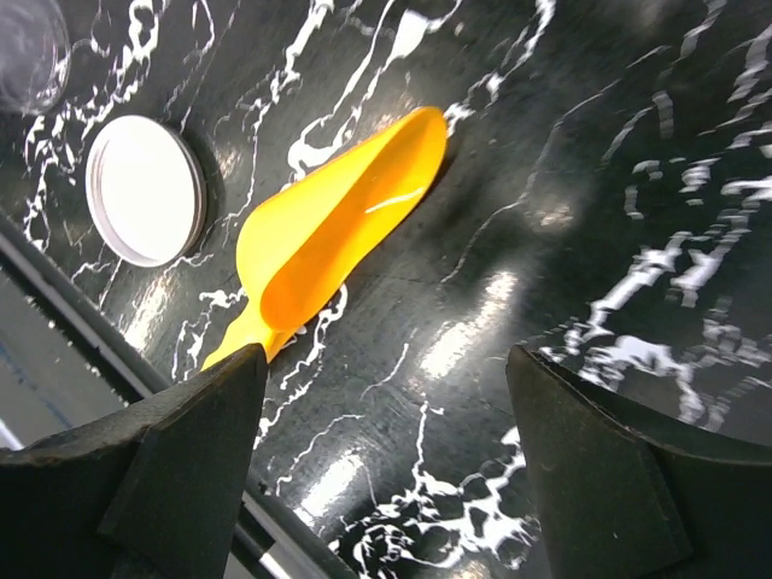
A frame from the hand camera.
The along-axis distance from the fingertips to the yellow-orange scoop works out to 5.0 centimetres.
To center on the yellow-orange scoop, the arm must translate left.
